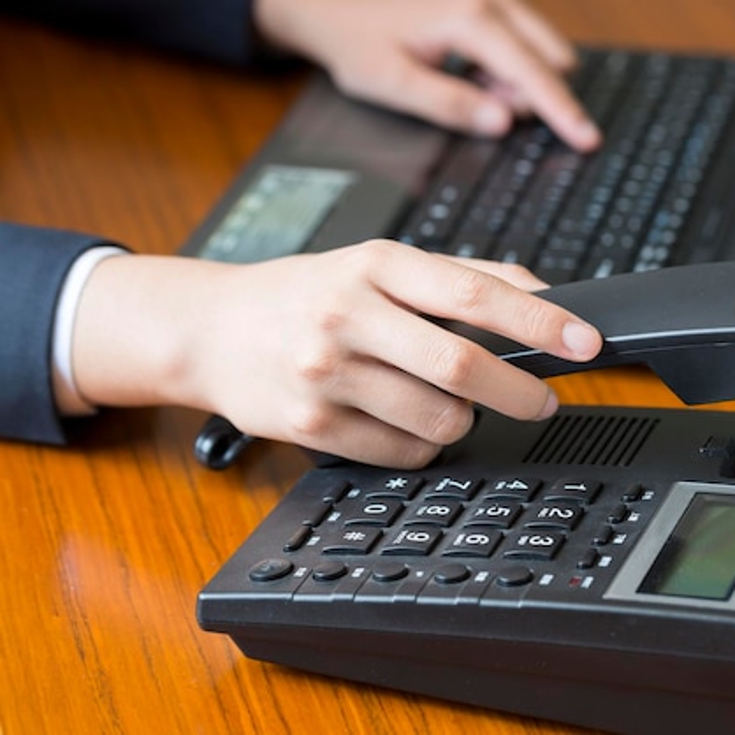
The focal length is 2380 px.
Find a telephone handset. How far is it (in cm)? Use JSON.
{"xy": [670, 331], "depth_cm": 74.6}
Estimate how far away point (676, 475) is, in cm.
75.5
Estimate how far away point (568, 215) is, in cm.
95.1
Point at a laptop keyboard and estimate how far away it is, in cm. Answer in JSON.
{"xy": [596, 185], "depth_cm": 98.0}
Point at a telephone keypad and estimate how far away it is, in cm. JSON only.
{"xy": [458, 537], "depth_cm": 74.3}
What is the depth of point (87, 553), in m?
0.81
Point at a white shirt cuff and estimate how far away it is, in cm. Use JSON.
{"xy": [65, 329], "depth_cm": 87.0}
